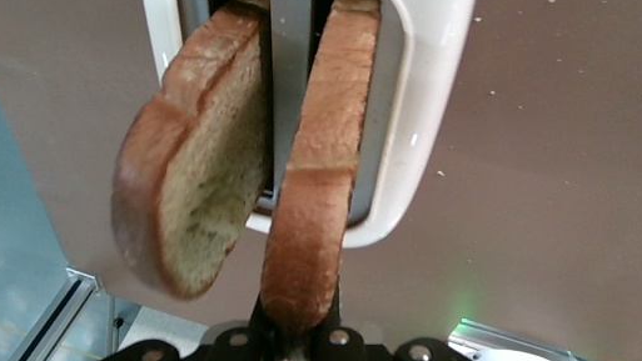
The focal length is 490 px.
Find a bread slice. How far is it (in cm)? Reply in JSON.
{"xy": [194, 158], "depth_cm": 16.8}
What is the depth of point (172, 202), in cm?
16.2
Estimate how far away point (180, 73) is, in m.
0.166
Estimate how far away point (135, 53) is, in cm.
43.4
